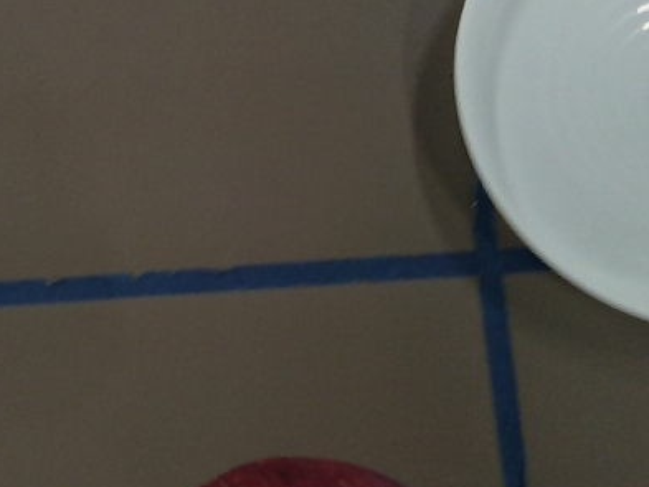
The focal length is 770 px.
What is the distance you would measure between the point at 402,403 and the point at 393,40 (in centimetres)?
14.1

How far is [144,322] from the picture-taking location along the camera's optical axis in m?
0.288

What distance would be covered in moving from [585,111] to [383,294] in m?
0.105

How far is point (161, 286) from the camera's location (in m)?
0.290

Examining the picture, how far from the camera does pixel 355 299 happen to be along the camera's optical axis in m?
0.296

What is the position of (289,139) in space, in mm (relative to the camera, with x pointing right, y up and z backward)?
(-13, 40, -298)

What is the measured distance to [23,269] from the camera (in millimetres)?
285

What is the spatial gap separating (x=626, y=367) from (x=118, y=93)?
0.222 metres

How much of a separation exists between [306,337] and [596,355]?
11.1cm

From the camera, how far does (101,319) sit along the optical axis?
0.287m

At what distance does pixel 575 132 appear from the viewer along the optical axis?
0.303m

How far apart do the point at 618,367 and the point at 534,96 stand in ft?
0.354

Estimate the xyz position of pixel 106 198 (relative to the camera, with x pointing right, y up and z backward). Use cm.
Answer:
(-8.4, 1.7, -29.0)

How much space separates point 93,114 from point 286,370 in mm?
124

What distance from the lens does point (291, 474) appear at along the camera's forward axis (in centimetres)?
17.8

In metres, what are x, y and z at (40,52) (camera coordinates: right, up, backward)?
(-0.111, 0.075, -0.291)

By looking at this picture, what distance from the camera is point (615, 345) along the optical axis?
304 millimetres

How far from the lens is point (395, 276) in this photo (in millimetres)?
298
